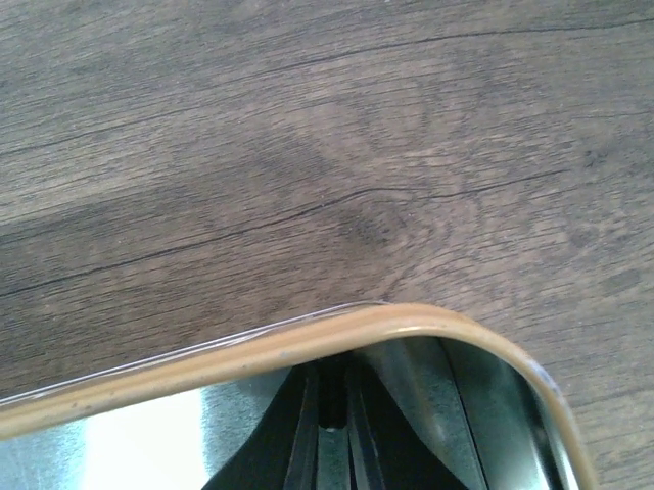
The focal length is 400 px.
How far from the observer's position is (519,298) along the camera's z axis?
0.11 meters

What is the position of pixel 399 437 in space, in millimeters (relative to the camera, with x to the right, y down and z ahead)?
(11, 29, 61)

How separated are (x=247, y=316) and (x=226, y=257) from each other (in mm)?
17

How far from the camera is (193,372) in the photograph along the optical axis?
0.06 m

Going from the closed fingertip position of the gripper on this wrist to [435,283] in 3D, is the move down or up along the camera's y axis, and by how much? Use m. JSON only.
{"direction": "up", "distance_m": 0.024}

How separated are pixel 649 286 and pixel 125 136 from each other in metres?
0.15

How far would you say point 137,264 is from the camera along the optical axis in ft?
0.36

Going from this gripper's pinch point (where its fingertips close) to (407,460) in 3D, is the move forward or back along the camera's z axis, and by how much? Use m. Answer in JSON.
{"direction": "back", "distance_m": 0.040}

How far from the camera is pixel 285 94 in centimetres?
11.5

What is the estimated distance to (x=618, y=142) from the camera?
0.11 metres

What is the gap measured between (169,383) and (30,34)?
119 mm

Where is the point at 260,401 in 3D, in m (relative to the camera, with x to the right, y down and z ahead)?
(-0.017, 0.041, 0.103)

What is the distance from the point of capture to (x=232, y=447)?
102 millimetres

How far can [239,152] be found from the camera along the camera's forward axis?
0.11 m

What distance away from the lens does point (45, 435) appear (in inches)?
3.97

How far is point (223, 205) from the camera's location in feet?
0.36

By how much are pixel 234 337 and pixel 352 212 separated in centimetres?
4.6

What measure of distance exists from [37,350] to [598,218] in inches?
6.18

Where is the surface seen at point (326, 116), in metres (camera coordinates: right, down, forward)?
(0.000, -0.037, 0.114)

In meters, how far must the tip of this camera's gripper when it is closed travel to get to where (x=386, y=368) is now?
0.02

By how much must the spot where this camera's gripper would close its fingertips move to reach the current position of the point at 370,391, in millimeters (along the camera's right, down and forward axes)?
(7, -6, -18)

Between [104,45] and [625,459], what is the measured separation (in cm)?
18.3
